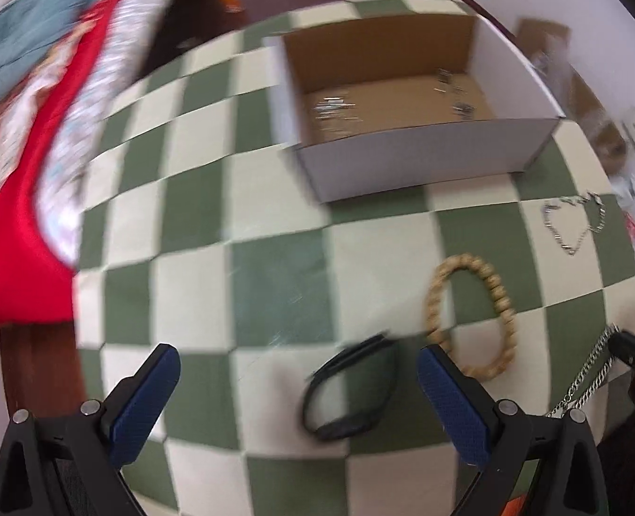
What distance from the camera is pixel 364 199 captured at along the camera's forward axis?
20.2 centimetres

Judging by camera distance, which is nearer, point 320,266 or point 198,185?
point 320,266

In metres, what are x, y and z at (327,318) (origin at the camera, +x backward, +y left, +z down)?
(-0.187, -0.007, 0.039)

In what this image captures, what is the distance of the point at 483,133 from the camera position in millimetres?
137

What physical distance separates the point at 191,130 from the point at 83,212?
175 millimetres

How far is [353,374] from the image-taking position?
17.5 cm

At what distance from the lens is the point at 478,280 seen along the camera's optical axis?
17.4cm

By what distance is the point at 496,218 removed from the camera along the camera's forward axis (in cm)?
18.1

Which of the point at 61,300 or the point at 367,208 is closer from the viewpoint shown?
the point at 367,208

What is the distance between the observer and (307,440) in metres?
0.168

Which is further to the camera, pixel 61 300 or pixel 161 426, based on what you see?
pixel 61 300

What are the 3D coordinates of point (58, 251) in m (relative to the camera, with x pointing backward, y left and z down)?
(-0.285, 0.364, -0.011)

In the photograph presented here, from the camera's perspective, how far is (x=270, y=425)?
17.5cm

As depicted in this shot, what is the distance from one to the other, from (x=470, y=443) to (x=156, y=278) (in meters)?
0.242

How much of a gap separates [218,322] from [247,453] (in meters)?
0.102

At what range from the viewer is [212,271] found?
0.210 m

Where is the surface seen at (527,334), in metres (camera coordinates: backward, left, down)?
(-0.157, -0.148, 0.052)

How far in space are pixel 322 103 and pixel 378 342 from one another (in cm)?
19.8

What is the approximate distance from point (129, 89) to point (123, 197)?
215 millimetres

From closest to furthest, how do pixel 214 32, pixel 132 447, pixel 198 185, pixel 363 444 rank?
pixel 132 447 → pixel 363 444 → pixel 198 185 → pixel 214 32

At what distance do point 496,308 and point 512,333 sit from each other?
2.1 cm

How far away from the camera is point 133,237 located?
0.235m

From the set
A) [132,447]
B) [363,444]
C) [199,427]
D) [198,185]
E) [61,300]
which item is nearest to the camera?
[132,447]
